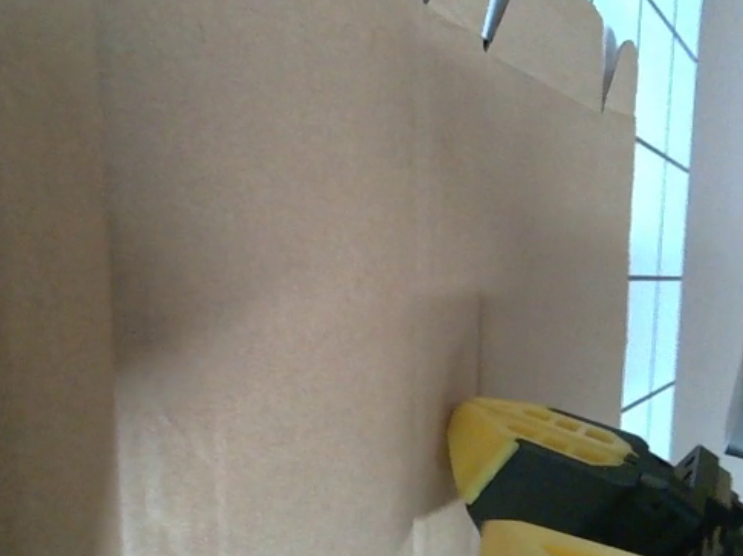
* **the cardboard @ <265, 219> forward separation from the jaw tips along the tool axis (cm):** 9.9
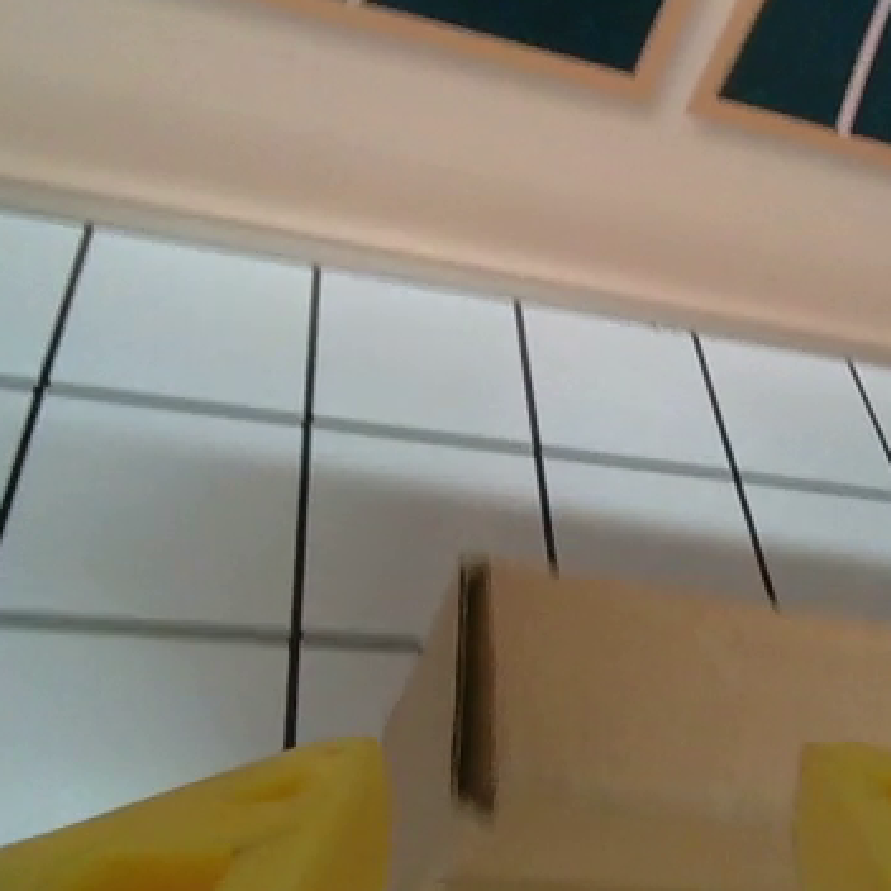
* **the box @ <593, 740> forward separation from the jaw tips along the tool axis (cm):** 6.2
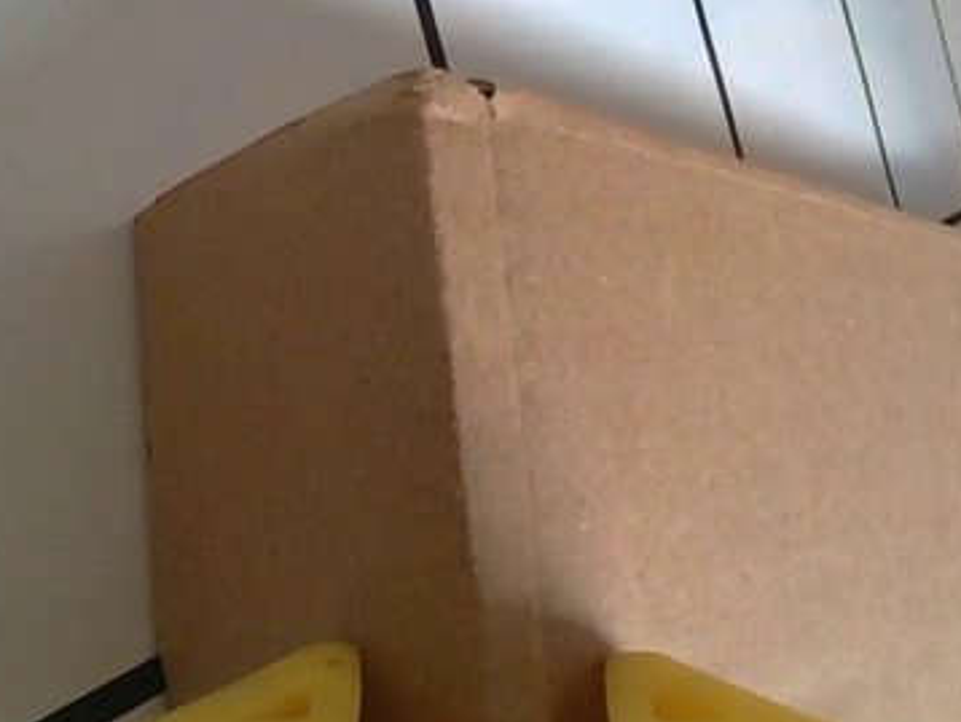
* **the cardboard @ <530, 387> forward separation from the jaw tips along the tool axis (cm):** 0.9
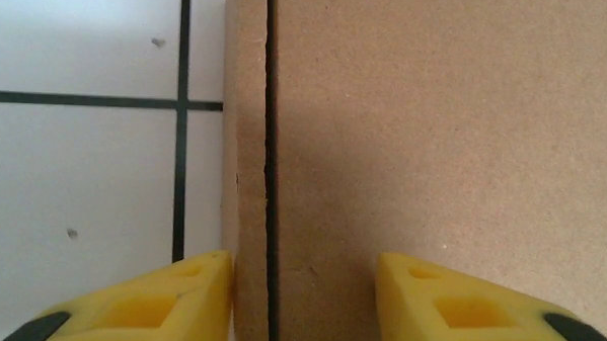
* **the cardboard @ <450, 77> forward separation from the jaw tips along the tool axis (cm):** 4.1
